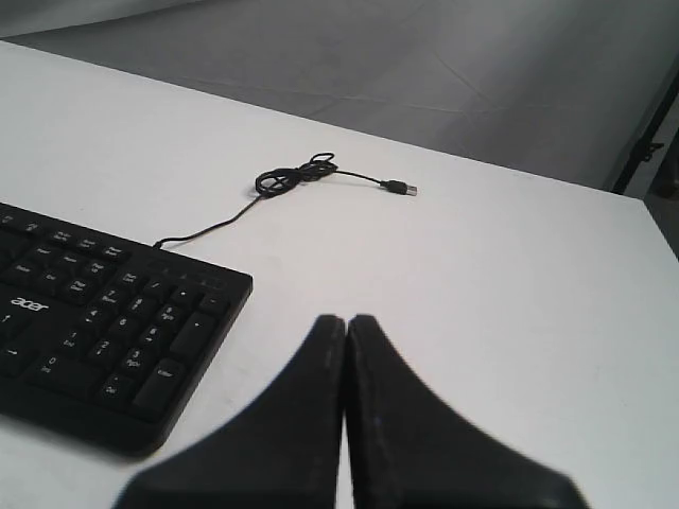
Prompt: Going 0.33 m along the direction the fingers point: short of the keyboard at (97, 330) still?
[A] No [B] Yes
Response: A

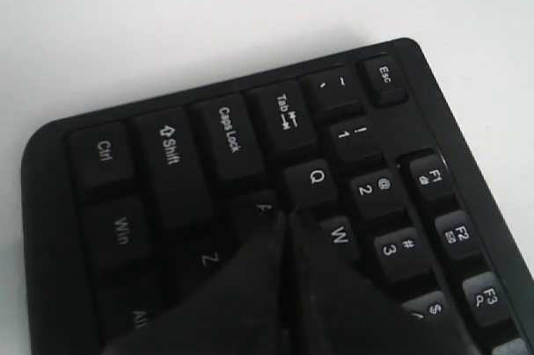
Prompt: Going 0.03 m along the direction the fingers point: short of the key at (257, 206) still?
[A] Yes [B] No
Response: B

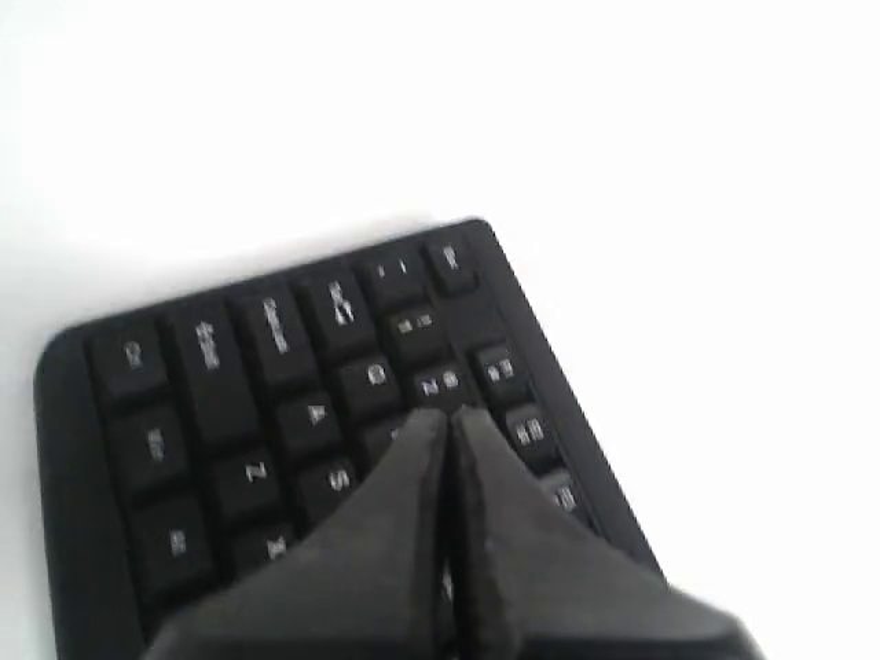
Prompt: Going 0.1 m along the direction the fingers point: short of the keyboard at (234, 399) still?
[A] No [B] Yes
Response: A

